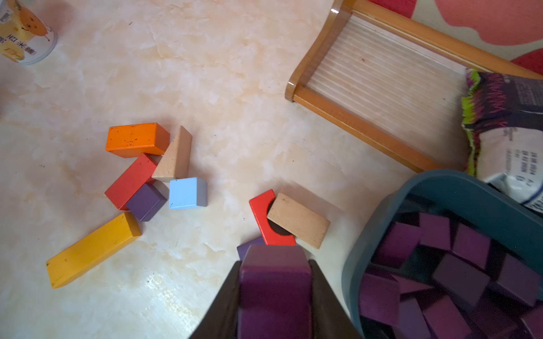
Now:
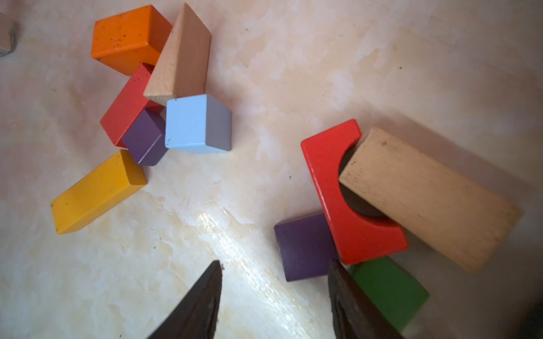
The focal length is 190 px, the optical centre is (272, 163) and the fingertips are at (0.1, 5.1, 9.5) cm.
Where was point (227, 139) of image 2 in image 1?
[205, 199]
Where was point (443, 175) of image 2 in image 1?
[305, 211]
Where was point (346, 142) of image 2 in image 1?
[269, 199]
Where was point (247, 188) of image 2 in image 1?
[218, 229]
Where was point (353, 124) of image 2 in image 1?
[271, 191]
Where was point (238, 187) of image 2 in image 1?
[212, 228]
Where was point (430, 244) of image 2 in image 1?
[302, 240]
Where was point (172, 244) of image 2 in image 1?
[164, 275]
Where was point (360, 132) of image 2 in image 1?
[274, 195]
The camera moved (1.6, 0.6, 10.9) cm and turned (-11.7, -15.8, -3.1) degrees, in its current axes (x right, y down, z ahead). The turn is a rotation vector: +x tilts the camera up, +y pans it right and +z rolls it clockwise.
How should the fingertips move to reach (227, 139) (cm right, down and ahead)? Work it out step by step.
Same point in image 1: (205, 199)
Lens distortion: small
Without the rotation = (205, 199) rotated by (11.7, 15.8, 3.1) degrees = (260, 157)
Parallax in x = 260 - 227 = 33 px
Pixels from centre = 260 - 272 = -12 px
Depth = (focal length * move right - pixels from centre * move ahead) / parallax = (190 * 1.6 - (-12) * 10.9) / 33 = (304 - (-130.8)) / 33 = 434.8 / 33 = 13.2 cm
Right of the camera ≈ -3.2 cm
Down from the camera ≈ -1.5 cm
From the fingertips = (right, down, depth) - fingertips = (-3.2, -1.5, 13.2) - (0.1, 5.1, 9.5) = (-3.3, -6.6, 3.7) cm
If I closed now, would that point be between the fingertips? no
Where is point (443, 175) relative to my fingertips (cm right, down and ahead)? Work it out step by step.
Same point in image 1: (305, 211)
Lens distortion: small
Without the rotation = (305, 211) rotated by (11.7, 15.8, 3.1) degrees = (359, 177)
Parallax in x = 359 - 443 = -84 px
Pixels from centre = 359 - 272 = 87 px
Depth = (focal length * move right - pixels from centre * move ahead) / parallax = (190 * 1.6 - 87 * 10.9) / (-84) = (304 - 948.3) / (-84) = -644.3 / (-84) = 7.7 cm
Right of the camera = (x - centre x) * depth / focal length = (443 - 272) * 7.7 / 190 = 6.9 cm
Down from the camera = (y - centre y) * depth / focal length = (175 - 163) * 7.7 / 190 = 0.5 cm
From the fingertips = (right, down, depth) - fingertips = (6.9, 0.5, 7.7) - (0.1, 5.1, 9.5) = (6.8, -4.6, -1.8) cm
If I closed now, would that point be between the fingertips? no
